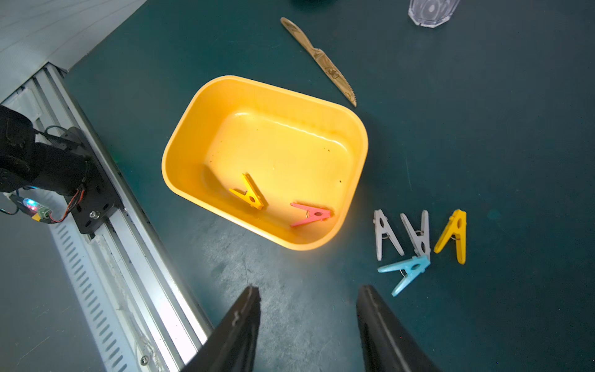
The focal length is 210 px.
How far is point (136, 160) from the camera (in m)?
0.36
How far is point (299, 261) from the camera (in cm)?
27.5
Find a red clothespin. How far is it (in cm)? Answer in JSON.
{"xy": [310, 214], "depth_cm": 28.1}
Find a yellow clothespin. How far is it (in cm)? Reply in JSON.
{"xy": [251, 195], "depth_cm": 29.7}
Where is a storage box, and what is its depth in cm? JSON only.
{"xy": [187, 151], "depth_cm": 30.1}
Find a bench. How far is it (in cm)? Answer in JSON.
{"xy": [483, 128], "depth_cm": 28.6}
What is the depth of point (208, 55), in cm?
40.7
